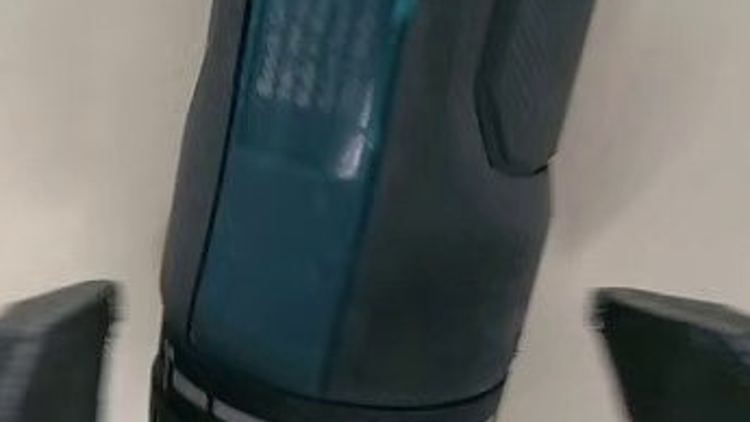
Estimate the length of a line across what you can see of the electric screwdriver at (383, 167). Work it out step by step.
Actual span ≈ 3.7 cm
Opposite edges: (185, 122), (551, 206)
Apparent span = √((551 − 185)² + (206 − 122)²) = 376 px
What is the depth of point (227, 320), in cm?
8.4
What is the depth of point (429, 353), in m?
0.084
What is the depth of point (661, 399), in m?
0.091
